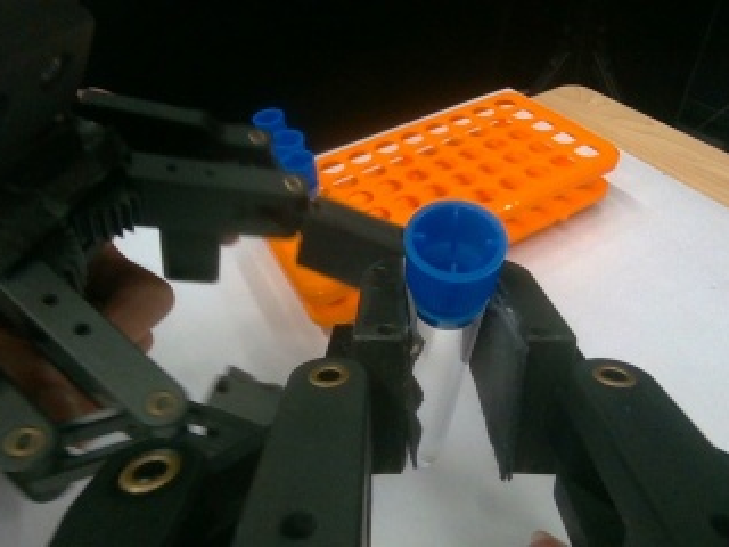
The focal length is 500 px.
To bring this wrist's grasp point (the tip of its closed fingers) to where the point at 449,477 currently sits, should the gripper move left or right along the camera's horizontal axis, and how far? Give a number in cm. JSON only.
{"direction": "right", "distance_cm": 2.6}

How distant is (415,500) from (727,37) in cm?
142.0

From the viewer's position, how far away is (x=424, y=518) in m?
0.23

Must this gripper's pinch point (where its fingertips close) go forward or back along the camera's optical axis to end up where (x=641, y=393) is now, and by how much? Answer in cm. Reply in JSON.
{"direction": "back", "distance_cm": 4.9}

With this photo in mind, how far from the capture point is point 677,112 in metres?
1.29

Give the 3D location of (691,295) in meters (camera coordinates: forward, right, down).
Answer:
(0.297, 0.205, 0.014)

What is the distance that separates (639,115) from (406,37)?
2.520 feet

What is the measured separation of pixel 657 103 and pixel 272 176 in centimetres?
149.8

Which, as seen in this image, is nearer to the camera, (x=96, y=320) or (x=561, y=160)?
(x=96, y=320)

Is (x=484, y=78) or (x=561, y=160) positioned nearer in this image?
(x=561, y=160)

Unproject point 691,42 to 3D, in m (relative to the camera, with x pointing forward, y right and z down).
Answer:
(1.185, 0.820, -0.580)

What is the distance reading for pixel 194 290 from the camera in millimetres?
355

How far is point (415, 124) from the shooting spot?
1.274 ft

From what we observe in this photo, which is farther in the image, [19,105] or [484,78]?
[484,78]

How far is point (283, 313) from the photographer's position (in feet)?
1.08

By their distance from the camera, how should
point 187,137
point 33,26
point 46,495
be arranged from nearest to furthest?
point 46,495 < point 33,26 < point 187,137

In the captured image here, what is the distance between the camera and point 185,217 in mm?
148

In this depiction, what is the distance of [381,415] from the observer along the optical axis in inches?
2.94

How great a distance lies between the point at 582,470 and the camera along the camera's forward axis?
6.5cm

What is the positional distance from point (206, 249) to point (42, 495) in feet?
0.30

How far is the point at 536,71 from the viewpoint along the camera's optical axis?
56.22 inches

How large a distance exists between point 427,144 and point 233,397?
0.31 m

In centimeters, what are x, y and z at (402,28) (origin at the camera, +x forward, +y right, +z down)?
(111.5, 8.7, -55.5)

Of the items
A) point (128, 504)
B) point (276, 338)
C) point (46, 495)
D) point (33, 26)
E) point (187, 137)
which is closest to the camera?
point (128, 504)

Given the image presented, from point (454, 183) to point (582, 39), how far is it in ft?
4.21

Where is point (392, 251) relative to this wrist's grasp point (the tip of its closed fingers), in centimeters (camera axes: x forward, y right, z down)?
(3.6, -0.7, -1.3)

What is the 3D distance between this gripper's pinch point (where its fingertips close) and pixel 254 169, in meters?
0.07
